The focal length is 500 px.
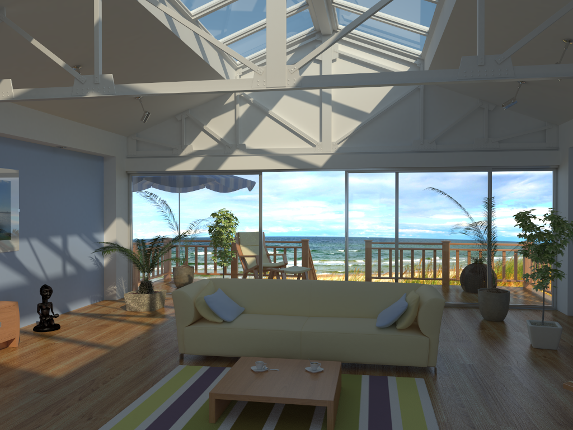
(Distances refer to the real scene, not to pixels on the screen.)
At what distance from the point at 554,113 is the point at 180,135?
5325mm

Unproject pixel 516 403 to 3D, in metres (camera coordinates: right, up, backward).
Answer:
(1.65, -1.35, -3.56)

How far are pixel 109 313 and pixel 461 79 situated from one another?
536 cm

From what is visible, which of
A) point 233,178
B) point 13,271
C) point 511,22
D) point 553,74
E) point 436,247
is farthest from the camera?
point 233,178

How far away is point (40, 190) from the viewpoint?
20.2 ft

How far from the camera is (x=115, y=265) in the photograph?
7611 millimetres

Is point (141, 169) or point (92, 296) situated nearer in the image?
point (92, 296)

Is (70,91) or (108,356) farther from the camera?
(108,356)

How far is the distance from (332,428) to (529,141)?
552cm

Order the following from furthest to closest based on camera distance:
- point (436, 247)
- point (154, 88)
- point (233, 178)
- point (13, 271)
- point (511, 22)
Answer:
1. point (233, 178)
2. point (436, 247)
3. point (13, 271)
4. point (511, 22)
5. point (154, 88)

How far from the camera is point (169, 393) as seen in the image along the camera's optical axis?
3722mm

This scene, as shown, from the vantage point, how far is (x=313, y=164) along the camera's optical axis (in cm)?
738

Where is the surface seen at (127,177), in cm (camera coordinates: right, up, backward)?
(-255, 61, -797)

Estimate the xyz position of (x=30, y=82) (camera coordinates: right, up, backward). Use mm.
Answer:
(-2645, 1368, -5128)

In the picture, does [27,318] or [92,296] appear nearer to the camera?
[27,318]

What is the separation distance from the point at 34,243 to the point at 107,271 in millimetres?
1672

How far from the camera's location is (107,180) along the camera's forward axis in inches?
300

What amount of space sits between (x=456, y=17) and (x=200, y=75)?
334 cm

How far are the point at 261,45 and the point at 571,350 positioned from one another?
5458mm

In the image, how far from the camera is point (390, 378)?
4.05 m

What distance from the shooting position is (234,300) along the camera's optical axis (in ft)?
16.7

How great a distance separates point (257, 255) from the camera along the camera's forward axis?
7.66 metres

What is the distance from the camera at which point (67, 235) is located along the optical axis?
22.1ft
